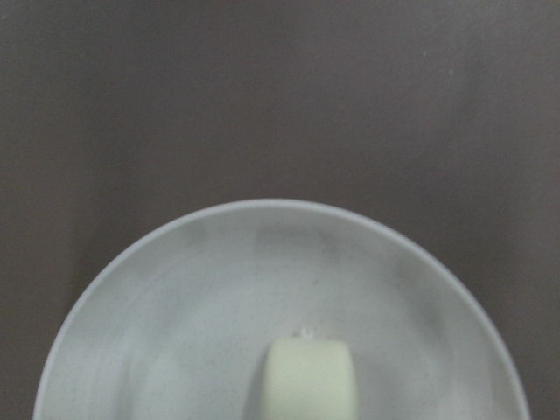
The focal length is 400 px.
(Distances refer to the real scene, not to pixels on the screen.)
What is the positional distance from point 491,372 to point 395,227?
68 millimetres

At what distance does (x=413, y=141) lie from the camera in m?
0.185

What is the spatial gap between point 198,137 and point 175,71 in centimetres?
3.5

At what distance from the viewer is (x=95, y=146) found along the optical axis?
0.202 m

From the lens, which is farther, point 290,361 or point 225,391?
point 225,391

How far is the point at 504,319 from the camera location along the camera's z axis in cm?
17.8

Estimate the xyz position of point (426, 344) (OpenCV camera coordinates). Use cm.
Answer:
(6.2, 5.7, 17.1)

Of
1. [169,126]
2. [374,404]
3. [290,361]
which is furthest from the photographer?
[169,126]

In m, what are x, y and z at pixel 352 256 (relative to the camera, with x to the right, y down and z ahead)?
(0.031, 0.021, 0.174)

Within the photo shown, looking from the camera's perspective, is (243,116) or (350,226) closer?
(350,226)

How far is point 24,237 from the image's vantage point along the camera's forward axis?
0.671 ft

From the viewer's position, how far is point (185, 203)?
0.642ft

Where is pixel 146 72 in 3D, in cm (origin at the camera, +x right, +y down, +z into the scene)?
(-6.7, -6.8, 20.1)

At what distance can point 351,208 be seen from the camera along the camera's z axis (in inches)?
7.36

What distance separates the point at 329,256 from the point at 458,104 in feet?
0.298

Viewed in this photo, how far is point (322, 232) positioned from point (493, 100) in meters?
0.099

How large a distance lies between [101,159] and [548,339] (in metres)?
0.223

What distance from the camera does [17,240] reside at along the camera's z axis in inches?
8.06

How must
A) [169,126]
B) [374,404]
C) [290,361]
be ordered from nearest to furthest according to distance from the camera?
1. [290,361]
2. [374,404]
3. [169,126]

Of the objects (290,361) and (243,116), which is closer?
(290,361)

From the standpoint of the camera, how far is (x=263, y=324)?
7.20 inches

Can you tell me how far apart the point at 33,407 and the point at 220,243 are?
0.130 meters

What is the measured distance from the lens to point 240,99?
0.640 feet
